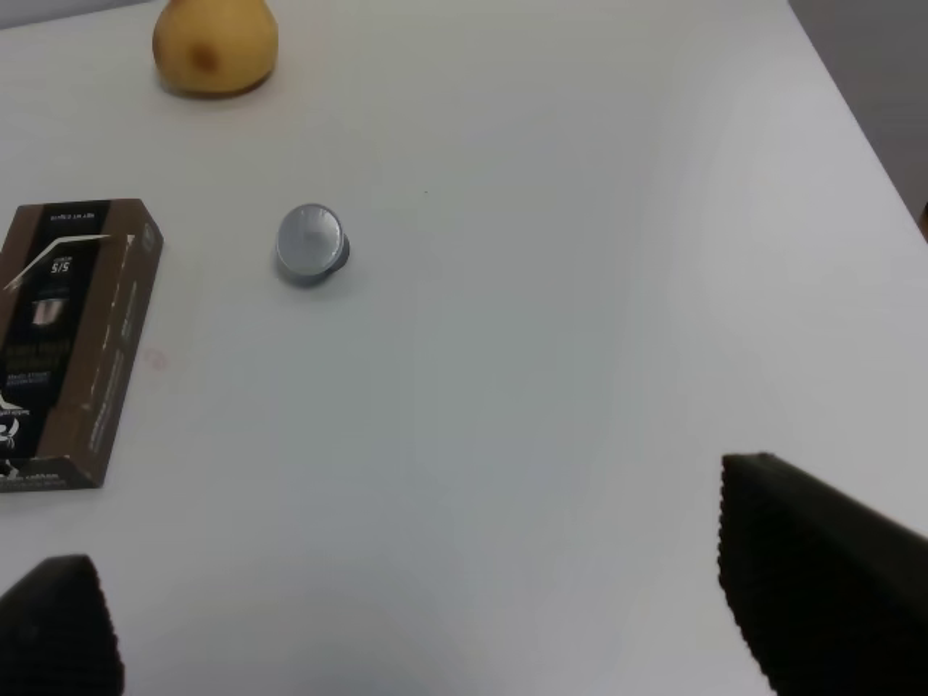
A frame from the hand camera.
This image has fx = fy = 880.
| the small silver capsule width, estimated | 3.4 cm |
